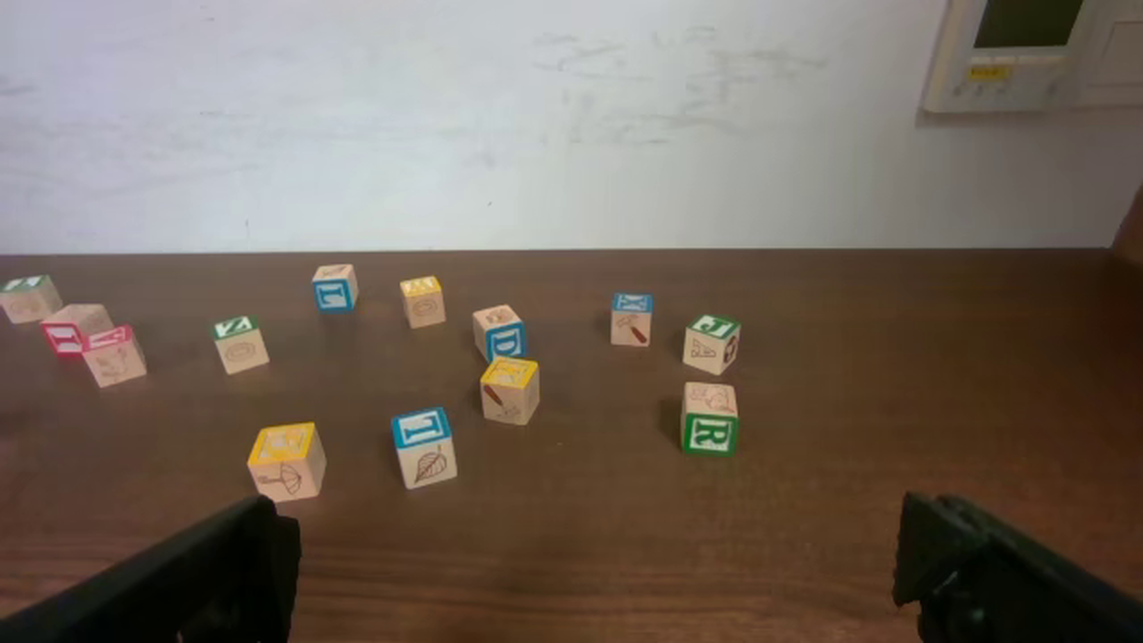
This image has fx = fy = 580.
Looking at the W-sided cube at <708, 399>, how wide is it, in centimetres? No need to be exact. Tell me briefly.
Approximately 3 centimetres.

From the camera, how far is the W-sided cube at <708, 399>, in centimetres? No need to be exact. Tell me briefly.
34 centimetres from the camera.

